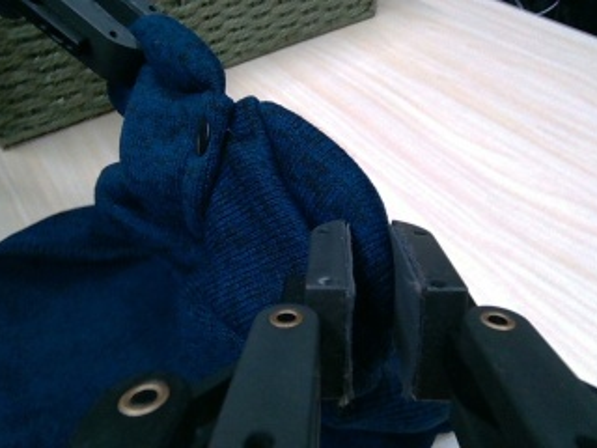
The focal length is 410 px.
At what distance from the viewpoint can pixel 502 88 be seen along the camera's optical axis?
33.9cm

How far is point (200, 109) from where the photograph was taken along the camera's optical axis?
0.113 m

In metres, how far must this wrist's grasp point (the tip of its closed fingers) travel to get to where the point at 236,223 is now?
0.034

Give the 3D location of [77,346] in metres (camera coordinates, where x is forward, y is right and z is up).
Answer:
(0.191, -0.100, -0.056)

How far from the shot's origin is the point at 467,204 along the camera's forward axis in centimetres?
25.9

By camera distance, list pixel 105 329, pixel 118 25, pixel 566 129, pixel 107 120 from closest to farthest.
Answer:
pixel 118 25 < pixel 105 329 < pixel 566 129 < pixel 107 120

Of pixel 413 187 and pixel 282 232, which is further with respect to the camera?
pixel 413 187

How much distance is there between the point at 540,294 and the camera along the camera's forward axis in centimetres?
21.5

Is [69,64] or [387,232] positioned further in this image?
[69,64]

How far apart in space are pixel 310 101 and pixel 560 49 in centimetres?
25.9

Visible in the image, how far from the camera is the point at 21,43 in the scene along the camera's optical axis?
0.940ft

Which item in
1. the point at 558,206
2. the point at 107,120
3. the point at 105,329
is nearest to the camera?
the point at 105,329

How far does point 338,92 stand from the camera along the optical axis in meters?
0.348

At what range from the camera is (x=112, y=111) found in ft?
1.159

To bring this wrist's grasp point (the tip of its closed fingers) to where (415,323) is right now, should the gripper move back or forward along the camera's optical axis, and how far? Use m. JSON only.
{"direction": "back", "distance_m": 0.040}

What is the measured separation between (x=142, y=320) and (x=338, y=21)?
362 millimetres

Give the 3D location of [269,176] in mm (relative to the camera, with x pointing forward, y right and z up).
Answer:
(100, -7, 12)

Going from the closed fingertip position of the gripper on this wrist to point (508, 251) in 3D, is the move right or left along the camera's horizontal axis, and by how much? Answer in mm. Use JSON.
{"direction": "right", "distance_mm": 109}

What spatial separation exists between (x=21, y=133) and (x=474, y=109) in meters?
0.357

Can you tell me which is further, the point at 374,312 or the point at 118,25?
the point at 118,25

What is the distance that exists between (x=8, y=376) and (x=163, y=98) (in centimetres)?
14.5

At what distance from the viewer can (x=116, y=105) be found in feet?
0.575

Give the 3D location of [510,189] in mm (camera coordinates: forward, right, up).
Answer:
(265, 144, 23)

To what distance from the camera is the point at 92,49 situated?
6.26 inches

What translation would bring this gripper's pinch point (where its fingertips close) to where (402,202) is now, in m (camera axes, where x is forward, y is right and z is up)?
(0.151, 0.051, 0.021)

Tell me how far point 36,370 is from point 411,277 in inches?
7.18

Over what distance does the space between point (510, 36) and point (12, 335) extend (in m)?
0.470
